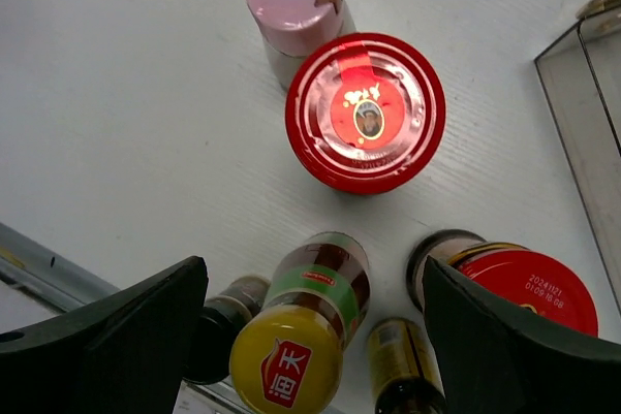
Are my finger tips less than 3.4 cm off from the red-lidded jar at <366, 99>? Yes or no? No
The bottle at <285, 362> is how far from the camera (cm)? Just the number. 11.4
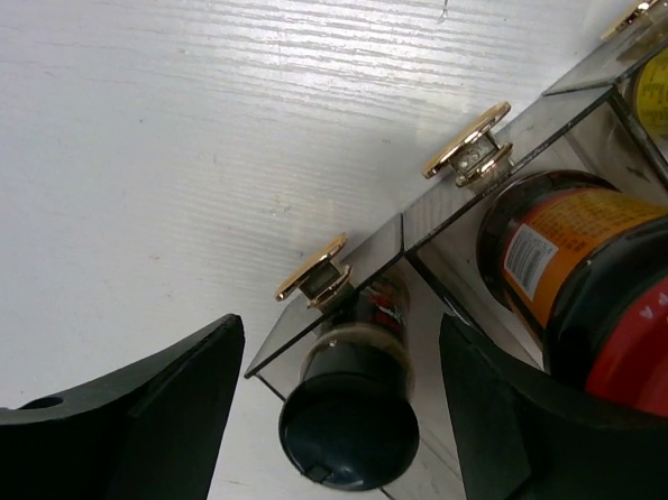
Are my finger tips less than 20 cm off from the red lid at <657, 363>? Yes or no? Yes
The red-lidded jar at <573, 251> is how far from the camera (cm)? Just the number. 11.6
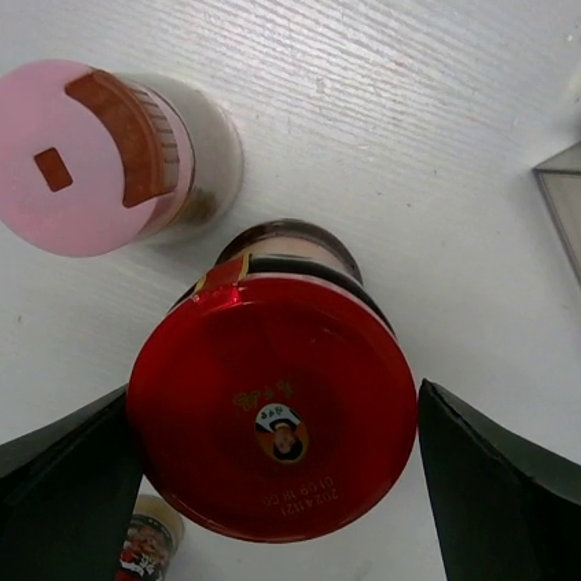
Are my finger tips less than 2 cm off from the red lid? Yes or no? No
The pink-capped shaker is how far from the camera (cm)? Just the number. 12.8
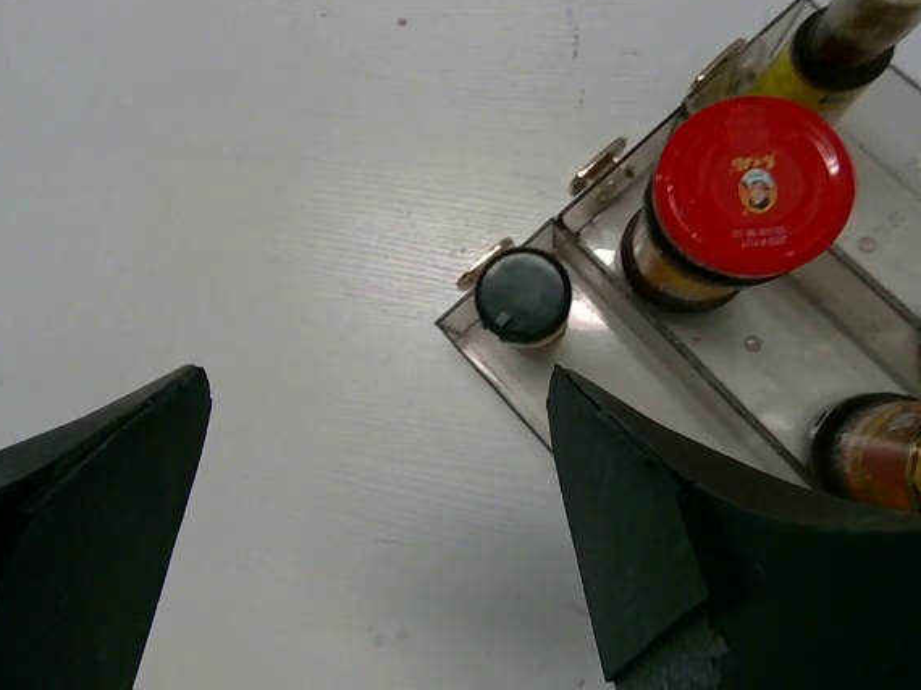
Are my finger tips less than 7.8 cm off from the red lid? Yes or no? No
